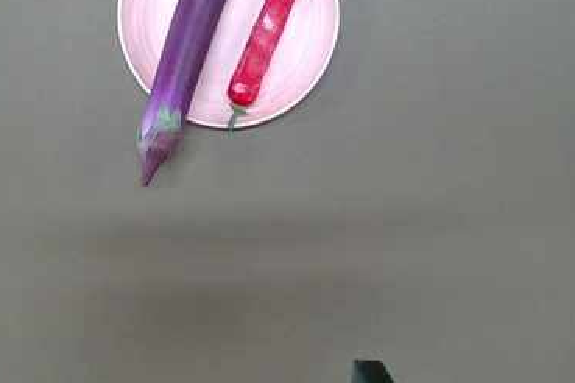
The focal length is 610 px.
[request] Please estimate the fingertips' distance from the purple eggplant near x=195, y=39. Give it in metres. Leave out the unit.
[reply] 0.381
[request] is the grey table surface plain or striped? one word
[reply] Plain
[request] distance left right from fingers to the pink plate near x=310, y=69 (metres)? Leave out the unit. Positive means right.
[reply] 0.096
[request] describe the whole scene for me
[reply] A pink plate sits at the top of the view on a plain grey surface, partly cut off by the frame. A long purple eggplant and a red chili pepper lie on it, with the eggplant's stem end sticking out past the rim. The rest of the surface is empty apart from a small dark tip at the bottom edge.
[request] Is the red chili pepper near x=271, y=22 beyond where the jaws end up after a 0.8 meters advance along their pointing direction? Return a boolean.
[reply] false
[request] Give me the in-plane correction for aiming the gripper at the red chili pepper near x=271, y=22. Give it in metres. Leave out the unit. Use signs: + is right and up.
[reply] (0.060, 0.136)
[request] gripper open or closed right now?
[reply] Can't tell, only a small dark tip that may be part of the gripper shows at the bottom edge.
